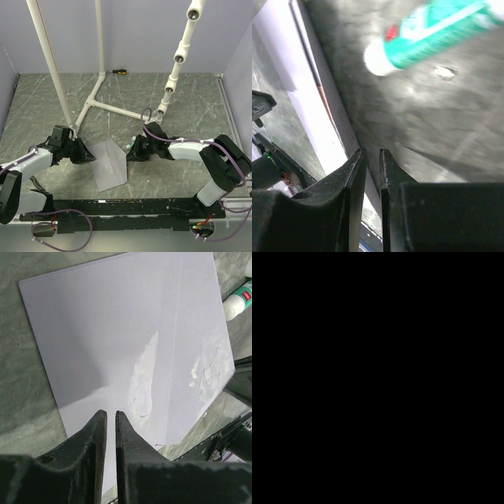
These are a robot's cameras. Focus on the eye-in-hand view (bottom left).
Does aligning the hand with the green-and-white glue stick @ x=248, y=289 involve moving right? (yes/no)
Yes.
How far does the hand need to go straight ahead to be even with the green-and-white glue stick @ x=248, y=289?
136 mm.
